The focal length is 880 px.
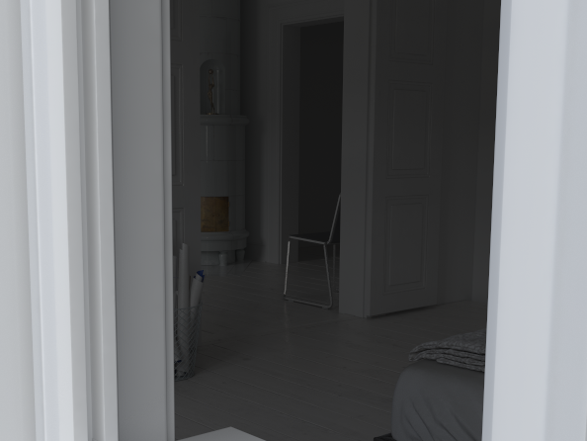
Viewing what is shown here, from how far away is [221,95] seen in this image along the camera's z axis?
7838 mm

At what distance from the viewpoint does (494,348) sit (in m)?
0.35

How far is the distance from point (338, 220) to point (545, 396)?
556 centimetres

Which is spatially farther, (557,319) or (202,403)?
(202,403)

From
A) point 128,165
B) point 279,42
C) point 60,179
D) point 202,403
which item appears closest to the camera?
point 60,179

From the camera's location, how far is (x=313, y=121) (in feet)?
30.6

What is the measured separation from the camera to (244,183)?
8.06 meters

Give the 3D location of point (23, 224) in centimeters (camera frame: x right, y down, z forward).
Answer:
(-22, 0, 69)

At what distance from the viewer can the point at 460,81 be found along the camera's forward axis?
6.06 m

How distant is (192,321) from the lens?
13.7 ft

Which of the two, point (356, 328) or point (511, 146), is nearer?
point (511, 146)

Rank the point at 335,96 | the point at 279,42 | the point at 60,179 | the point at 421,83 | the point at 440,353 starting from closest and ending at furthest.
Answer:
the point at 60,179
the point at 440,353
the point at 421,83
the point at 279,42
the point at 335,96

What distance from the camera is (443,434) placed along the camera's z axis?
2.17 metres

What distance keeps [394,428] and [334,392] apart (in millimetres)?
1591

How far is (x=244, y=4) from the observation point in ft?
26.9

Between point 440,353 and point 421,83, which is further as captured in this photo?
point 421,83

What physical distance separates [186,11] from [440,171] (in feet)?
7.25

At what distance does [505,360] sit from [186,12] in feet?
14.0

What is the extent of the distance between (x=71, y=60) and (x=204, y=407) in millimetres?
3145

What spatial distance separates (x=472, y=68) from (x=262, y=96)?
247 cm

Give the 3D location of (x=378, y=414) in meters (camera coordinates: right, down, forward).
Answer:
(0.35, 0.80, 3.58)

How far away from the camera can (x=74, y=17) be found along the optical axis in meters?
0.63

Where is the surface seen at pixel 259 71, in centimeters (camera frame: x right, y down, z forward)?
(-31, -135, 811)
